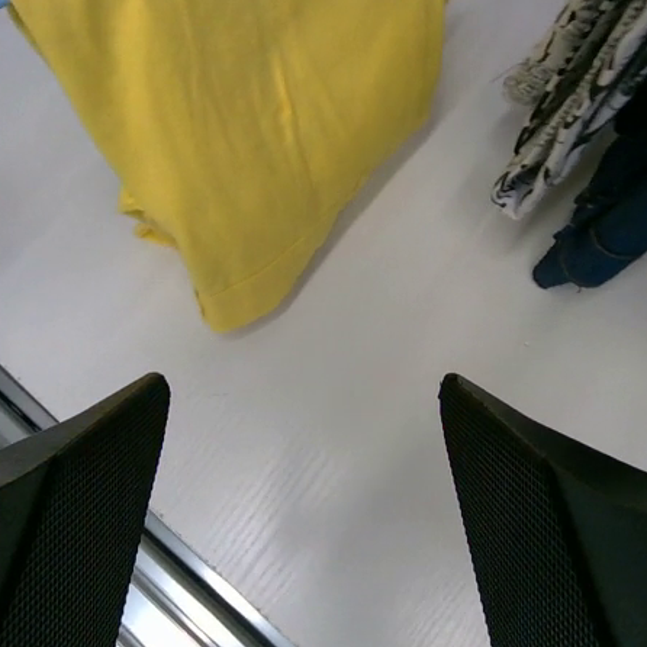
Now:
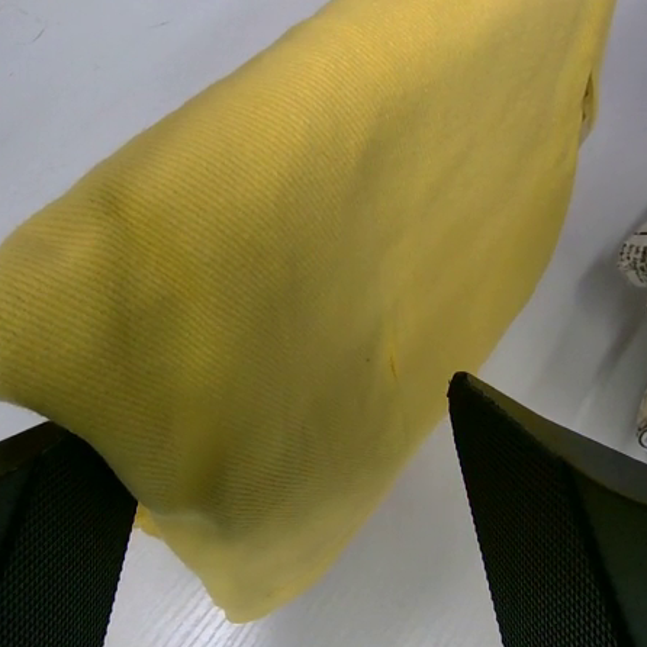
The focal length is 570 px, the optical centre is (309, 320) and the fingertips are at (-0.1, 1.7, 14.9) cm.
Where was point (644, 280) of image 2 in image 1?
[514, 97]
